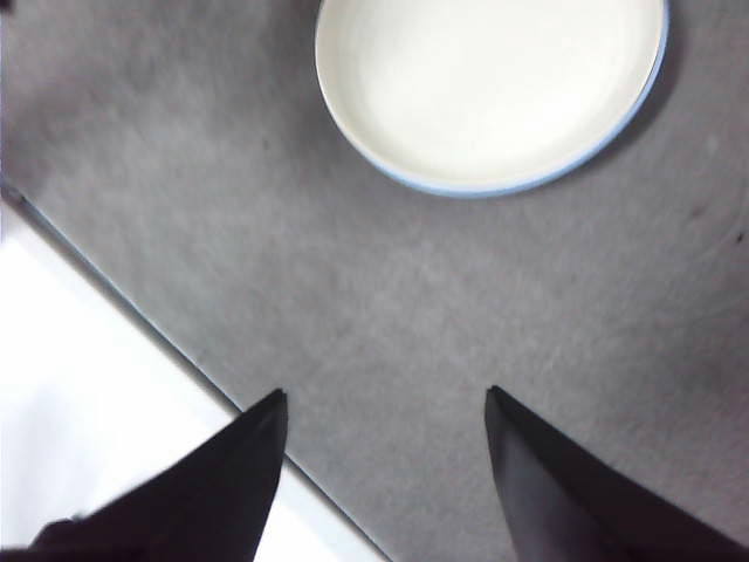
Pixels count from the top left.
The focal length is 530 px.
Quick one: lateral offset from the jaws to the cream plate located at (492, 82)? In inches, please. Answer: Right: 2.6 in
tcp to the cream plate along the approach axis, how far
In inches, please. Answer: ~9.7 in
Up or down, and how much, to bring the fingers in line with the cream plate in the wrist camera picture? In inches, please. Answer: Up: 2.6 in
